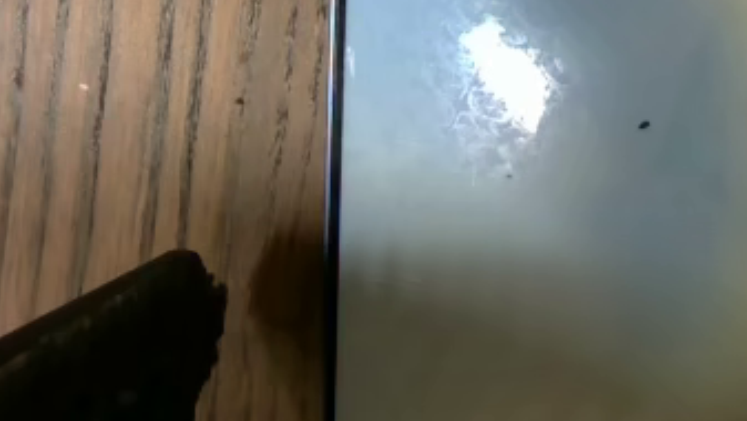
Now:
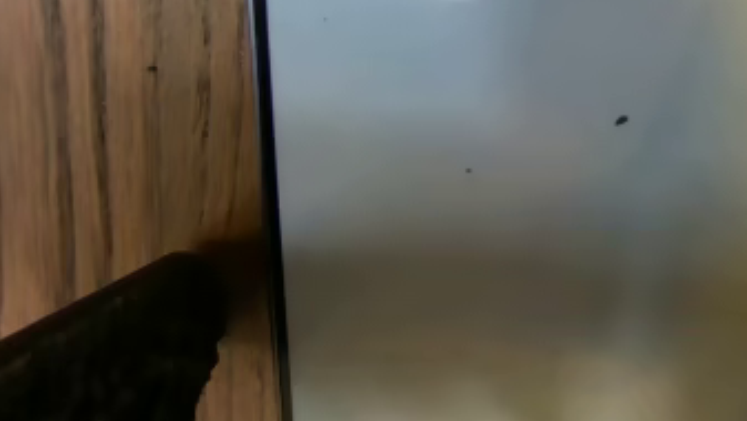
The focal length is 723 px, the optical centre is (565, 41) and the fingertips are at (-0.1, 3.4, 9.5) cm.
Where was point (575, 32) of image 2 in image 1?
[592, 48]
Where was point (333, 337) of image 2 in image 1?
[376, 346]
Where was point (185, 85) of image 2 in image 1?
[266, 115]
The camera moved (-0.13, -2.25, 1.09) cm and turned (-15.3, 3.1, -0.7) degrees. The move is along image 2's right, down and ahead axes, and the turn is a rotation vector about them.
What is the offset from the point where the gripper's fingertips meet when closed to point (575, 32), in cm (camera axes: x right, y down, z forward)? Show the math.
In image 1: (592, 48)
Lens distortion: small
Without the rotation = (592, 48) rotated by (15.3, -3.1, 0.7) degrees = (554, -149)
Shift in y = -149 - 32 = -181 px
Pixels from centre = -149 - 41 = -190 px
Depth = (focal length × move down - pixels from centre × move ahead) / shift = (723 × (-2.25) - (-190) × 1.09) / (-181) = (-1626.75 - (-207.1)) / (-181) = -1419.65 / (-181) = 7.8 cm
Right of the camera = (x - centre x) × depth / focal length = (575 - 565) × 7.8 / 723 = 0.1 cm
Down from the camera = (y - centre y) × depth / focal length = (32 - 41) × 7.8 / 723 = -0.1 cm
From the fingertips = (right, down, depth) - fingertips = (0.1, -0.1, 7.8) - (-0.1, 3.4, 9.5) = (0.2, -3.5, -1.7) cm
If I closed now, would that point be between the fingertips? no
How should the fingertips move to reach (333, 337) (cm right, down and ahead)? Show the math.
In image 1: (376, 346)
Lens distortion: small
Without the rotation = (376, 346) rotated by (15.3, -3.1, 0.7) degrees = (346, 138)
Shift in y = 138 - 337 = -199 px
Pixels from centre = 138 - 41 = 97 px
Depth = (focal length × move down - pixels from centre × move ahead) / shift = (723 × (-2.25) - 97 × 1.09) / (-199) = (-1626.75 - 105.73) / (-199) = -1732.48 / (-199) = 8.7 cm
Right of the camera = (x - centre x) × depth / focal length = (333 - 565) × 8.7 / 723 = -2.8 cm
Down from the camera = (y - centre y) × depth / focal length = (337 - 41) × 8.7 / 723 = 3.6 cm
From the fingertips = (right, down, depth) - fingertips = (-2.8, 3.6, 8.7) - (-0.1, 3.4, 9.5) = (-2.7, 0.2, -0.8) cm
If I closed now, would that point be between the fingertips? maybe
